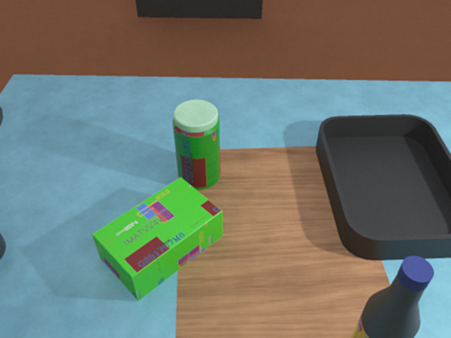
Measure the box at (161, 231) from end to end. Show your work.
Physical size: about 18.3 cm
Endpoints: (111, 270), (205, 197)
Size in pixels = sqrt((205 - 111)^2 + (270 - 197)^2) = 119 px
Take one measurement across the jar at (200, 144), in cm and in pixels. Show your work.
Physical size: about 7.6 cm
Endpoints: (174, 145), (219, 144)
Size in pixels = sqrt((219 - 174)^2 + (145 - 144)^2) = 45 px
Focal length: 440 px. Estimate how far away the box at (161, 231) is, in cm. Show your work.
Distance from the camera = focal length * physical size / size in pixels = 440 * 18.3 / 119 = 67.7 cm
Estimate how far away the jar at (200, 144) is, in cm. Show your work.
Distance from the camera = focal length * physical size / size in pixels = 440 * 7.6 / 45 = 74.3 cm
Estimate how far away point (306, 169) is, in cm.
85.9
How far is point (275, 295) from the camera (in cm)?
66.8
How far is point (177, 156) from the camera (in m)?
0.783
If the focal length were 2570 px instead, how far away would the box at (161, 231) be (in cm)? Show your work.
Distance from the camera = focal length * physical size / size in pixels = 2570 * 18.3 / 119 = 395.2 cm
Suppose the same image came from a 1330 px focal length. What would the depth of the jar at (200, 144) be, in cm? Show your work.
Distance from the camera = focal length * physical size / size in pixels = 1330 * 7.6 / 45 = 224.6 cm
